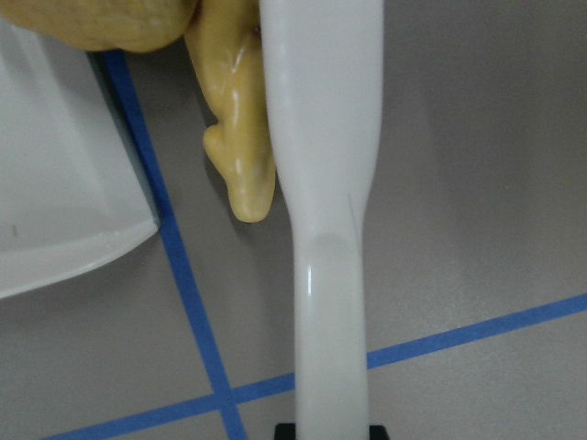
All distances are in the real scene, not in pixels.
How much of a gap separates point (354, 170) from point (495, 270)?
5.84 inches

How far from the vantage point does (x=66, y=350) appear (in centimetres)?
22.6

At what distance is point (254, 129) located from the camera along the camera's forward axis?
16.8cm

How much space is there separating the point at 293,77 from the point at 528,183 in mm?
163

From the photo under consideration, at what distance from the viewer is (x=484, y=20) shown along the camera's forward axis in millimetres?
205

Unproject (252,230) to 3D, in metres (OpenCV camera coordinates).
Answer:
(-0.022, 0.006, 0.219)

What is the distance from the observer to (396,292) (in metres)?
0.230

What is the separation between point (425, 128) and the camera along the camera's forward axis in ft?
0.701

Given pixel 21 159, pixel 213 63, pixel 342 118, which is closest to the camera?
pixel 342 118

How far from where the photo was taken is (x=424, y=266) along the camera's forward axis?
0.228 m

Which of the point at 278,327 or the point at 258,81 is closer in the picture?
the point at 258,81

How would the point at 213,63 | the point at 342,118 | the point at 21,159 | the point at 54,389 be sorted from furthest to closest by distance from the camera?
the point at 54,389 → the point at 21,159 → the point at 213,63 → the point at 342,118

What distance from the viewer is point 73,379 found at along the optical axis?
0.229m

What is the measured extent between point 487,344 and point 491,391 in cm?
3.0

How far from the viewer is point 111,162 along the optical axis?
0.203 m

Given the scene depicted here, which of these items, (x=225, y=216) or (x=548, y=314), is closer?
(x=225, y=216)

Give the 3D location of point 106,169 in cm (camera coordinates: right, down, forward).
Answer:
(-9.0, -2.4, 20.4)

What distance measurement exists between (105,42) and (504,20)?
181 mm

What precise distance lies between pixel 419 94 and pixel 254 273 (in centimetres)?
12.3

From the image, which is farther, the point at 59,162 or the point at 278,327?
the point at 278,327

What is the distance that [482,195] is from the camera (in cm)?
22.2

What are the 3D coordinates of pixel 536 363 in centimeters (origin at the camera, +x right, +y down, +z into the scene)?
(13.8, 8.3, 24.2)

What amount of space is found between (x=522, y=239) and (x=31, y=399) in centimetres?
27.9
